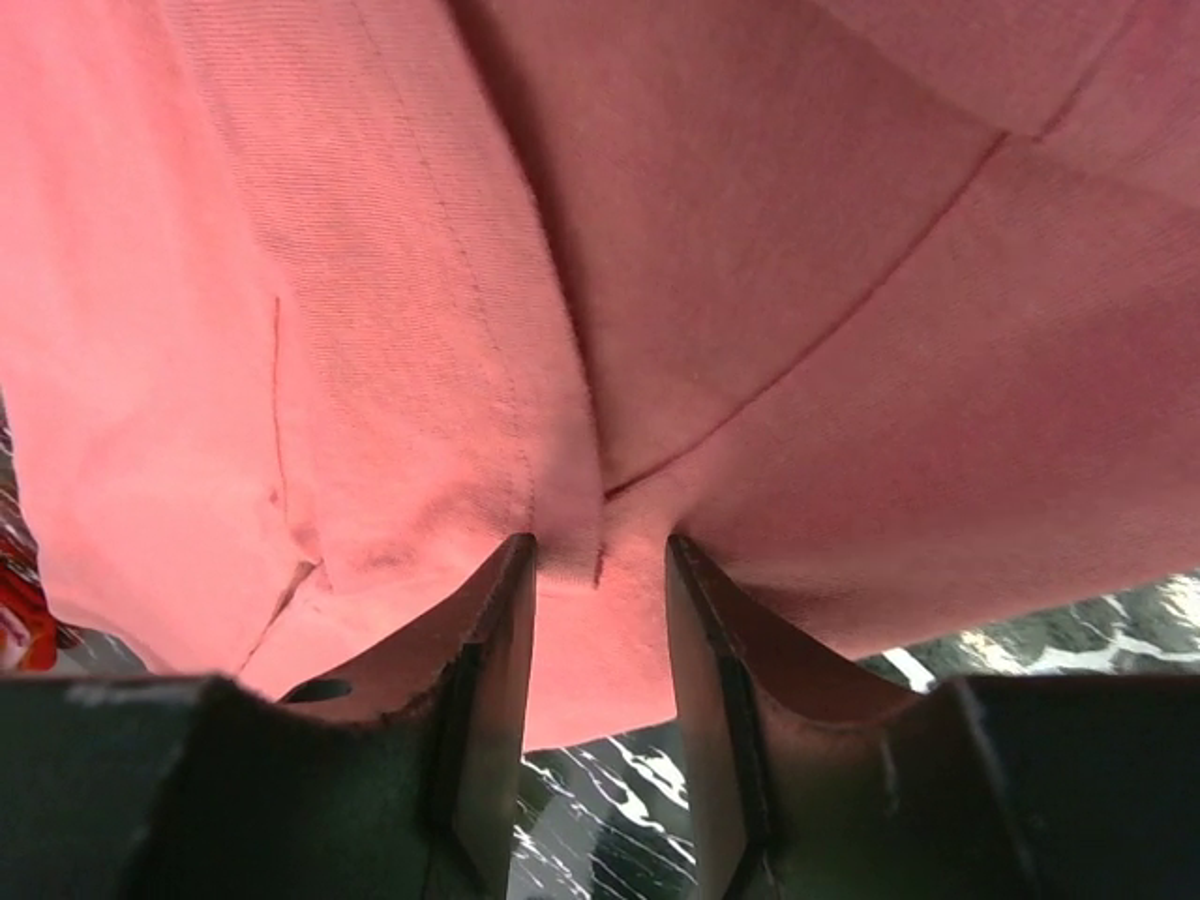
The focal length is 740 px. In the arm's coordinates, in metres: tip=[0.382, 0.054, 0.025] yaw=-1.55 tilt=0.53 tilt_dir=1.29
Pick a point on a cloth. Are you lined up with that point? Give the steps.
Cloth: at (381, 285)
Spot straight below the gripper: (609, 539)
Offset right in the image ~ -0.046 m
Offset up in the image ~ 0.048 m
Image right, in the arm's axes = (cos(yaw), sin(yaw)) = (cos(-1.55), sin(-1.55)) = (0.021, -1.000)
Image up, in the arm's axes = (-sin(yaw), cos(yaw)) = (1.000, 0.021)
Move = offset right * image right + offset up * image up = -0.046 * (0.021, -1.000) + 0.048 * (1.000, 0.021) = (0.047, 0.047) m
New position = tip + move = (0.382, 0.054) + (0.047, 0.047) = (0.429, 0.101) m
Distance to move = sqrt(0.047**2 + 0.047**2) = 0.066 m
Lined up (within 0.02 m)? 0.066 >= 0.02, so no
